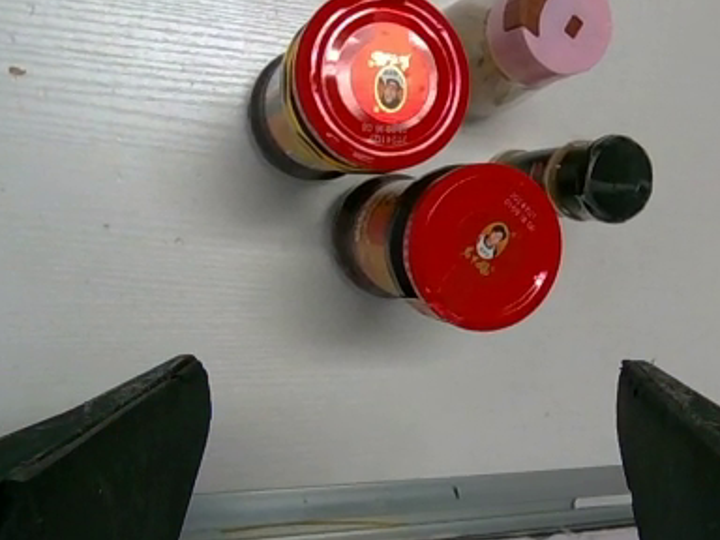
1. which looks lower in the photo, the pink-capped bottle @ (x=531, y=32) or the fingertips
The fingertips are lower in the photo.
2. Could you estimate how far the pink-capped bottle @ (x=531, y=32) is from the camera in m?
Along the camera's viewing axis, the pink-capped bottle @ (x=531, y=32) is 0.313 m out.
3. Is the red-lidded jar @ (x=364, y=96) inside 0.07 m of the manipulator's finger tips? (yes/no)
no
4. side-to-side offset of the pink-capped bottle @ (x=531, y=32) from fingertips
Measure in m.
Taken left-right from the claw, the pink-capped bottle @ (x=531, y=32) is located 0.045 m right.
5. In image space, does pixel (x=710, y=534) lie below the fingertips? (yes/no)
Yes.
